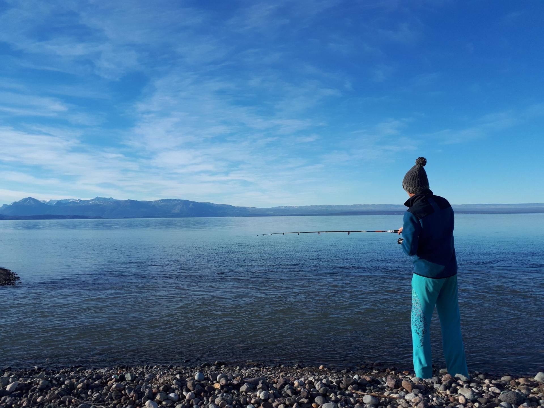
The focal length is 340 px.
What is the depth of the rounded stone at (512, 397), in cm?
505.9
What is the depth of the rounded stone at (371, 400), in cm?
518.4
